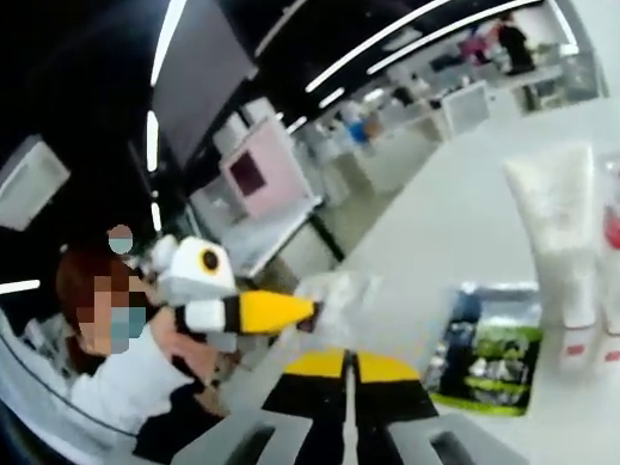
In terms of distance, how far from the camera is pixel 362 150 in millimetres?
2687

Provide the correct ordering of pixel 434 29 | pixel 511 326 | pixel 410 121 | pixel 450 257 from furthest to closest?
1. pixel 434 29
2. pixel 410 121
3. pixel 450 257
4. pixel 511 326

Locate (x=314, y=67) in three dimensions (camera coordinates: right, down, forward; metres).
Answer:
(-0.031, -2.903, 3.806)

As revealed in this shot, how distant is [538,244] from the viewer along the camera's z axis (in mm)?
111

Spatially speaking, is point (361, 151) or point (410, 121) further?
point (361, 151)

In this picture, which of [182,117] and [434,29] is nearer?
[182,117]

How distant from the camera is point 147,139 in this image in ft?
9.238

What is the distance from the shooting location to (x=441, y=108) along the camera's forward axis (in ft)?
6.507

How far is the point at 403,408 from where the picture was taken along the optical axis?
2.24 inches

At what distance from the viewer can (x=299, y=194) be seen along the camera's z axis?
621 mm

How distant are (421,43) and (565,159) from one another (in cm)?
458.4

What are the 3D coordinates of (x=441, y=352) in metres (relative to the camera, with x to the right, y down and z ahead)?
(0.136, 0.131, 0.224)

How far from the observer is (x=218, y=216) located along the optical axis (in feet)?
14.529

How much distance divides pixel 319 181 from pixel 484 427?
142.07 inches

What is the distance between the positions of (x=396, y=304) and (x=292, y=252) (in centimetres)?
149.1

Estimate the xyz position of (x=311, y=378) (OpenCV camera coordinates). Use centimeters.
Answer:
(-0.1, 5.1, 7.8)

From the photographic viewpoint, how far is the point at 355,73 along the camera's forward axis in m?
3.858

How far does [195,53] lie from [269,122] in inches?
10.94

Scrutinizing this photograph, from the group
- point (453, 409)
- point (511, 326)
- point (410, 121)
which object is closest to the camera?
point (453, 409)

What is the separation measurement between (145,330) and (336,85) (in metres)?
4.816

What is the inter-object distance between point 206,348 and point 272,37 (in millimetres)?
3501

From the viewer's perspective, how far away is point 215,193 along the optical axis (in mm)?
4442

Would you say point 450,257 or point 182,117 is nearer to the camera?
point 450,257
